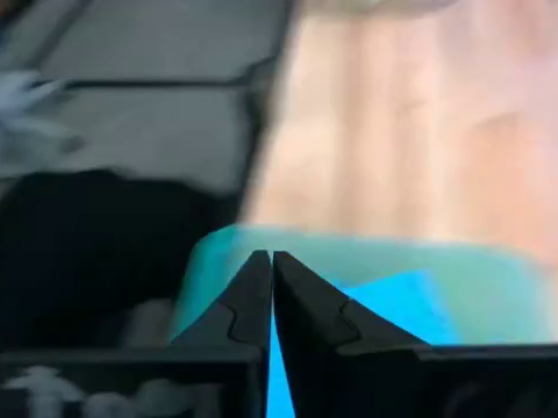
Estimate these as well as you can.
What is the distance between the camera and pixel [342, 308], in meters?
I'd say 0.073 m.
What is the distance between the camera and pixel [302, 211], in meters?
I'd say 0.318 m.
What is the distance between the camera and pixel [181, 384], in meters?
I'd say 0.033 m.
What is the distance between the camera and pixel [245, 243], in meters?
I'd say 0.305 m.
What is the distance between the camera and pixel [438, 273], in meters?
I'd say 0.276 m.
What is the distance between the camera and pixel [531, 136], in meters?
I'd say 0.324 m.
